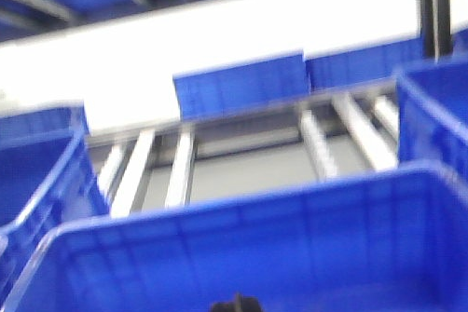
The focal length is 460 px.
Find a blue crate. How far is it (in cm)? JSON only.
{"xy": [240, 88], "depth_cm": 152.6}
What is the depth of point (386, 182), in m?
0.479
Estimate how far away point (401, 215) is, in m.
0.501
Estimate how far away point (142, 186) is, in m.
0.949
